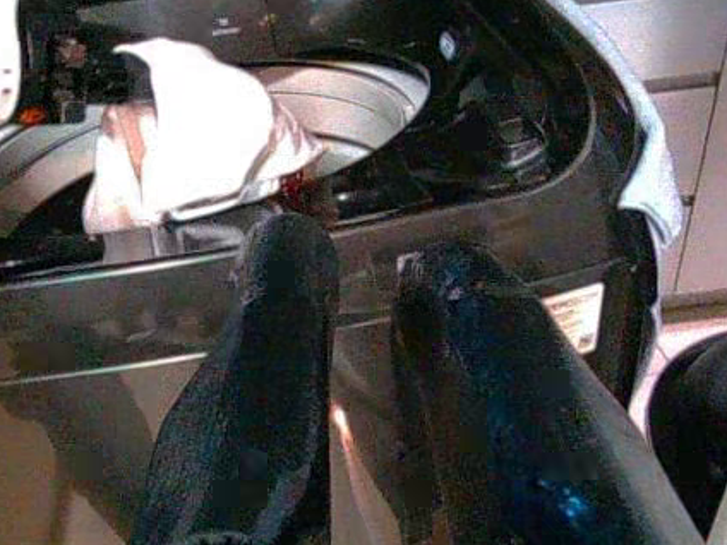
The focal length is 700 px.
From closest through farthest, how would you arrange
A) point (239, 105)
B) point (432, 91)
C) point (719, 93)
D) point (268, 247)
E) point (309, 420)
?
1. point (309, 420)
2. point (268, 247)
3. point (239, 105)
4. point (432, 91)
5. point (719, 93)

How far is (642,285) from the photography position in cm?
37.6

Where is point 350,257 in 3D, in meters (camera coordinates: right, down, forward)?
(-0.007, -0.008, 0.327)

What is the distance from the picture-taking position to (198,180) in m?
0.38

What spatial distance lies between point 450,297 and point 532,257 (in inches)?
10.71

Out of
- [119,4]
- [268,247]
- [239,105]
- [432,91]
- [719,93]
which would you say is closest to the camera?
[268,247]

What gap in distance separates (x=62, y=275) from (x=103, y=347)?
40 mm

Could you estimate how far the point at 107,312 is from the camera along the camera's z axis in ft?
1.04

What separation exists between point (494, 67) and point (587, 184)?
0.13 metres

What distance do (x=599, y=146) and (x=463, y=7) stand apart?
218 mm

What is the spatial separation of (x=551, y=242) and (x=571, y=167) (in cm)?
3.8

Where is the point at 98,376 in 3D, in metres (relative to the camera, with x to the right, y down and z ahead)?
(-0.130, 0.050, 0.333)

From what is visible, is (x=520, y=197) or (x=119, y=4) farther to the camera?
(x=119, y=4)

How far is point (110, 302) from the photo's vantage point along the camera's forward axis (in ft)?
1.03

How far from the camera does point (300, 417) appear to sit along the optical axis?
0.208 feet

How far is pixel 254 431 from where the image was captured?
0.201 ft

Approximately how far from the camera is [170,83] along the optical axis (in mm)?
373

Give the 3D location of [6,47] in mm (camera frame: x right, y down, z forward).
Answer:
(-158, -99, 288)

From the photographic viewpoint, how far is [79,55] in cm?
33.4

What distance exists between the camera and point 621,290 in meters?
0.37

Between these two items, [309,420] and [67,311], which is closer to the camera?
[309,420]

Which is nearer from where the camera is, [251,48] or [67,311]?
[67,311]

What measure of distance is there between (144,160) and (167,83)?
0.153 feet
